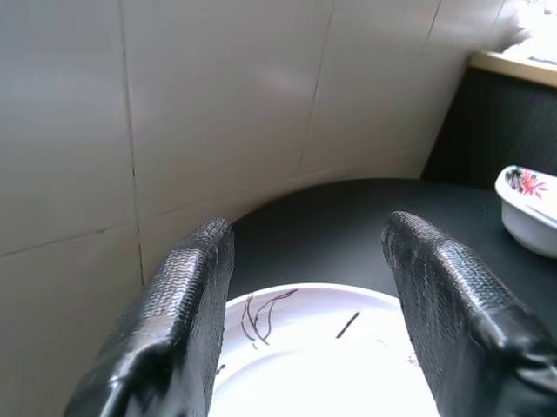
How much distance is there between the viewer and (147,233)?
0.318 m

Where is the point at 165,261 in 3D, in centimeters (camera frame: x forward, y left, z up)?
(7.1, 2.3, -1.2)

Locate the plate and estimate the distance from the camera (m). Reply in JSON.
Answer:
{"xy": [322, 366], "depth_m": 0.209}

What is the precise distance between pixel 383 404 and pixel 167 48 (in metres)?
0.265

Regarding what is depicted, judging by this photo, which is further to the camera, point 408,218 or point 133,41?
point 133,41

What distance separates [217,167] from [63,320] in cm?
19.1

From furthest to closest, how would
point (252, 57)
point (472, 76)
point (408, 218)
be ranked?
1. point (472, 76)
2. point (252, 57)
3. point (408, 218)

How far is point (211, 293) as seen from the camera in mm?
71

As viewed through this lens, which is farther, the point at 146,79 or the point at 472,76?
the point at 472,76

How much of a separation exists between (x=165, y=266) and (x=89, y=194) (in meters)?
0.230

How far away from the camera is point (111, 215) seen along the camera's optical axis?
0.286 meters

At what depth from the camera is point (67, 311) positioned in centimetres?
30.7

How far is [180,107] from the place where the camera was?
276 mm

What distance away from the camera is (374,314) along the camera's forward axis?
0.230 meters

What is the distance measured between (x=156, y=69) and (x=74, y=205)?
0.117 m

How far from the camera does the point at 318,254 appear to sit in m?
0.320

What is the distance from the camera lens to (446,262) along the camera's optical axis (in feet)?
0.226

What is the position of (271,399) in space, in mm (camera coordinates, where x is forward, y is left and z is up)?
(190, 4, -105)
